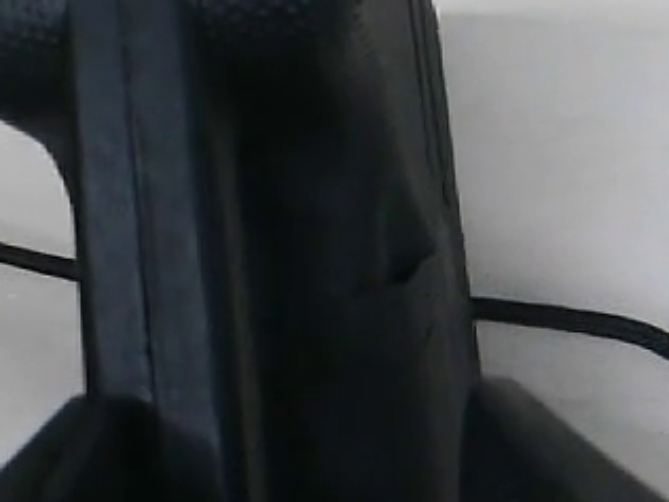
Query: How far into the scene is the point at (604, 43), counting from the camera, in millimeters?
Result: 309 mm.
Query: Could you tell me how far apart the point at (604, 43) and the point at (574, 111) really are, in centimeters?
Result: 2.1 cm.
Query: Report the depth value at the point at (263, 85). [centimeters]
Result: 11.7 cm.
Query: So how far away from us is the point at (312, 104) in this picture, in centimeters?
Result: 12.0 cm.
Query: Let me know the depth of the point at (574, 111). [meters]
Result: 0.311 m.
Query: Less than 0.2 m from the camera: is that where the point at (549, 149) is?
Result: No.
